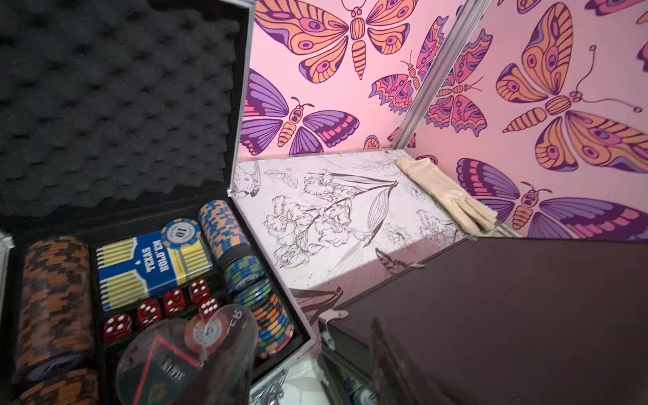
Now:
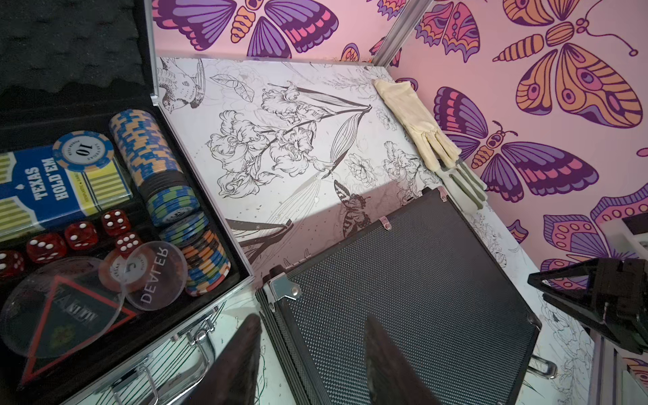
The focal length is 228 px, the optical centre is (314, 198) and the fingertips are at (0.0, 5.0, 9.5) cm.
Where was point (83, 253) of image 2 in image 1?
[175, 317]
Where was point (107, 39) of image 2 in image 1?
[207, 155]
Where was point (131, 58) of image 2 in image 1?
[218, 165]
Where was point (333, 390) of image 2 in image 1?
out of view
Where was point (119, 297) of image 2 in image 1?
[201, 358]
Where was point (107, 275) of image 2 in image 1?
[191, 338]
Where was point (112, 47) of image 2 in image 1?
[209, 159]
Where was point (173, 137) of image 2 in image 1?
[242, 218]
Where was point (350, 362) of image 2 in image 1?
out of view
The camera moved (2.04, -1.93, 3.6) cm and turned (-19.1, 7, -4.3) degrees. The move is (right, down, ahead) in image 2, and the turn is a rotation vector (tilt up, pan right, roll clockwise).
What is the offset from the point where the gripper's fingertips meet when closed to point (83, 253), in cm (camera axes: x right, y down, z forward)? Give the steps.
In image 1: (175, 317)
Lens distortion: small
Without the rotation = (175, 317) rotated by (19.1, -7, 4.3) degrees = (145, 227)
Disparity in x = 145 - 83 = 62 px
Pixels from centre = 145 - 314 = -169 px
Depth = (focal length * move right - pixels from centre * move ahead) / disparity = (228 * 2.04 - (-169) * 3.6) / 62 = (465.12 - (-608.4)) / 62 = 1073.52 / 62 = 17.3 cm
Right of the camera: about -17.6 cm
Down from the camera: about 4.0 cm
Offset = (right, down, depth) - fingertips = (-17.6, 4.0, 17.3) - (0.0, 5.0, 9.5) = (-17.6, -1.0, 7.8) cm
Between the fingers? no
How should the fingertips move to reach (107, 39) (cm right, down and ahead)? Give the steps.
In image 1: (207, 155)
Lens distortion: small
Without the rotation = (207, 155) rotated by (19.1, -7, 4.3) degrees = (159, 49)
Disparity in x = 159 - 107 = 52 px
Pixels from centre = 159 - 314 = -155 px
Depth = (focal length * move right - pixels from centre * move ahead) / disparity = (228 * 2.04 - (-155) * 3.6) / 52 = (465.12 - (-558)) / 52 = 1023.12 / 52 = 19.7 cm
Right of the camera: about -17.9 cm
Down from the camera: about -13.0 cm
Offset = (right, down, depth) - fingertips = (-17.9, -13.0, 19.7) - (0.0, 5.0, 9.5) = (-17.9, -18.0, 10.2) cm
Between the fingers? no
